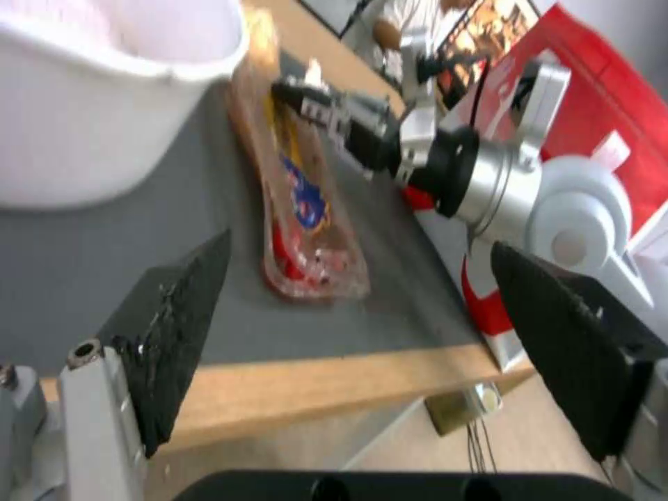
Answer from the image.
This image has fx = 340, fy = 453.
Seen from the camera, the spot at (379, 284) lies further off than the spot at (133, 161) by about 6.2 inches.
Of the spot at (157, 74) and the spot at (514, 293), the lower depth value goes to the spot at (514, 293).
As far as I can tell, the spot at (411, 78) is 10.7 inches from the camera.
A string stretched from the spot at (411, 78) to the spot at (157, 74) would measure 7.7 inches.
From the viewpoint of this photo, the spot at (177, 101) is 6.5 inches away.
